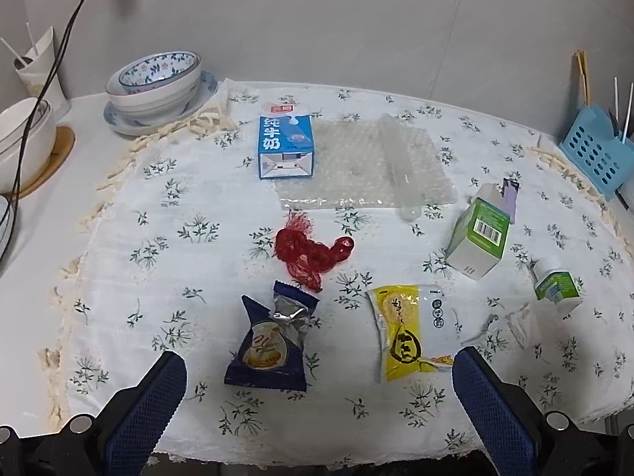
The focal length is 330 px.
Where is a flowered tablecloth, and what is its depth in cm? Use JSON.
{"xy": [192, 233], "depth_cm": 34.1}
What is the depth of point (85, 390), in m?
0.232
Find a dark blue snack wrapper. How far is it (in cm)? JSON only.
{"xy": [274, 341], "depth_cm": 27.2}
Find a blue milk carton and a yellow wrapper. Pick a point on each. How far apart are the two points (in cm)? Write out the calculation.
Blue milk carton: at (286, 147), depth ≈ 35.6 cm
Yellow wrapper: at (408, 331), depth ≈ 29.6 cm
Gap across the image ≈ 22.7 cm
Depth gap = 35.6 - 29.6 = 6.0 cm
Distance = √(gap across the image² + depth gap²) = √(22.7² + 6.0²) = 23.5 cm
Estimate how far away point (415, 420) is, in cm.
25.6
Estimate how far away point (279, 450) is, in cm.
24.0
